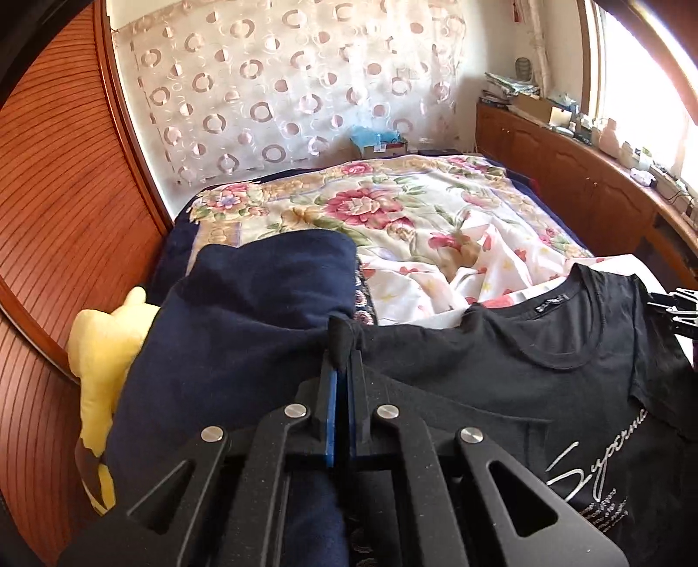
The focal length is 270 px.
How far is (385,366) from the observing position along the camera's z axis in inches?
5.92

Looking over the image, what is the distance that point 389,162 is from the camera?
42.18 inches

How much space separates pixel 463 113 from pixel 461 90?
18.1 cm

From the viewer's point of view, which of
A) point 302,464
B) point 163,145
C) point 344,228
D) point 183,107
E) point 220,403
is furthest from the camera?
point 163,145

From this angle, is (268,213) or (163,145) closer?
(268,213)

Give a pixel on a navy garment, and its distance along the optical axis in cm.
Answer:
[244, 332], 13.6 cm

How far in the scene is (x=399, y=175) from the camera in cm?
99.0

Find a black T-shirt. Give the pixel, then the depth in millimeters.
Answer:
[545, 371], 177 millimeters

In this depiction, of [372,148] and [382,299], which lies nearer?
[382,299]

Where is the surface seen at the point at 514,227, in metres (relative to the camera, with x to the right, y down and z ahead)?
(0.544, -0.209, 0.702)

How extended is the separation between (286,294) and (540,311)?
24.1 cm

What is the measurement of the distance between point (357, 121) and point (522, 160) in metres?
1.100

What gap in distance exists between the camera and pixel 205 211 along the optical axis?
881 mm

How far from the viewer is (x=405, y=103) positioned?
55.63 inches

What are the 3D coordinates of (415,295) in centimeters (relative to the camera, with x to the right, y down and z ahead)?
(13.7, 0.4, 48.6)

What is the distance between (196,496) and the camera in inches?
1.62

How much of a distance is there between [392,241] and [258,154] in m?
1.316

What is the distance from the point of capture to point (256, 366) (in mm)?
121

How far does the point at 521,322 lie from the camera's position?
0.696ft
